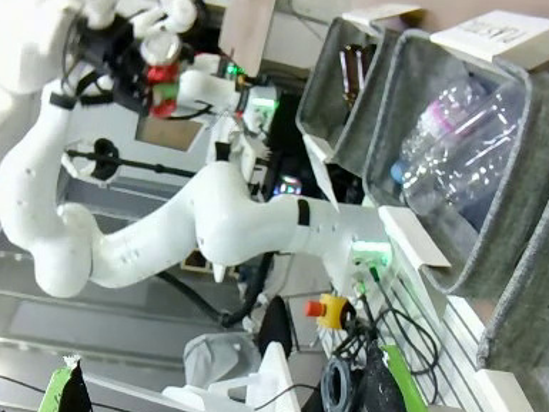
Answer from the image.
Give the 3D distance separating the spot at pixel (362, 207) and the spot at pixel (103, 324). ~3.439 m
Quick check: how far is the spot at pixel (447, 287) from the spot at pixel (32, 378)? Close to 3.513 m.
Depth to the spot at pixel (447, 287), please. It's 0.481 m away.
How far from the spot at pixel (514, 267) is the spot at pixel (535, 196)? Around 0.074 m.
